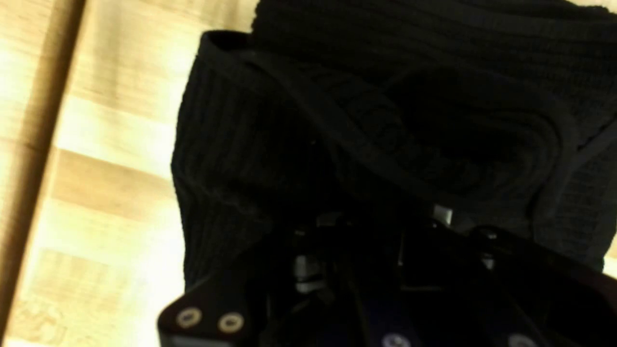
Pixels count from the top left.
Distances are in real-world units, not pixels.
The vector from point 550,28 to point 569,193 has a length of 7.6 cm.
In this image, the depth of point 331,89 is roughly 14.2 cm.
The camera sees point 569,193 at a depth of 16.6 cm.
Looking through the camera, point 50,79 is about 16.9 cm away.
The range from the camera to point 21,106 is 17.0 cm.
